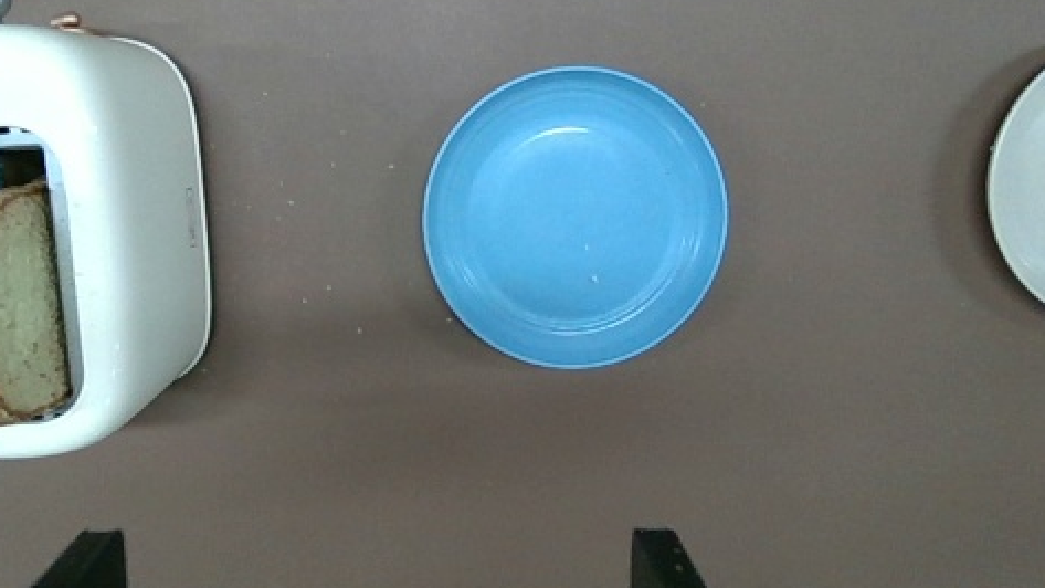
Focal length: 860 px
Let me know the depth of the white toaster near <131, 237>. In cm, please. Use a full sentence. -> The depth of the white toaster near <131, 237> is 45.1 cm.
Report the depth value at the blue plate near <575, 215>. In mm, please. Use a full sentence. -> In camera coordinates, the blue plate near <575, 215> has a depth of 575 mm.
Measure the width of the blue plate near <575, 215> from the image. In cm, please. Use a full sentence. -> The blue plate near <575, 215> measures 19.9 cm across.
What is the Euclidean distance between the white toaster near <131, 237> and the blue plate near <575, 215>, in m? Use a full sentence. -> Going straight from the white toaster near <131, 237> to the blue plate near <575, 215> covers 0.283 m.
